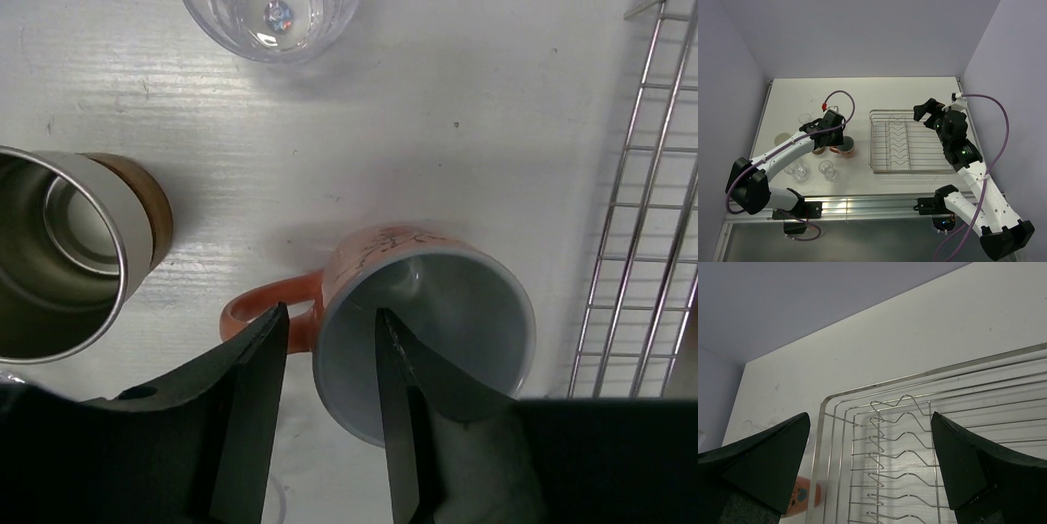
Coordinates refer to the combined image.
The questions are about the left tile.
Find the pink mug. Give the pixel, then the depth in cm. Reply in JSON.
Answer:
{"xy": [435, 318], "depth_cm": 21.7}

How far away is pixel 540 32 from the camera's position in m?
0.22

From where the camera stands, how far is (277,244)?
23.8 cm

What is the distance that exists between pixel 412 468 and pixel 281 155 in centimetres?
18.9

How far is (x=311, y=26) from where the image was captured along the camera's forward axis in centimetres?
20.9

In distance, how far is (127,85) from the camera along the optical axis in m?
0.21

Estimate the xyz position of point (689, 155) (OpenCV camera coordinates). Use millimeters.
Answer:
(203, -65, 250)

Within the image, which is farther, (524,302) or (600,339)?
(600,339)

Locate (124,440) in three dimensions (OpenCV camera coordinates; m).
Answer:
(-0.025, 0.020, 0.048)

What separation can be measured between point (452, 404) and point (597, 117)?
0.767 ft

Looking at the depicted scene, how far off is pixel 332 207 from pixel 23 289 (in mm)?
150

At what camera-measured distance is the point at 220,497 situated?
7.8 centimetres

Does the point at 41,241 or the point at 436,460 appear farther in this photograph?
the point at 41,241

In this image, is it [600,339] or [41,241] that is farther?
[600,339]

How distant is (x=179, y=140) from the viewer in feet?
0.71

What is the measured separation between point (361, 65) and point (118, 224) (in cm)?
14.2

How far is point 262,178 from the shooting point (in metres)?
0.23

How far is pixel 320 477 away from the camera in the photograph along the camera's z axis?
0.28m
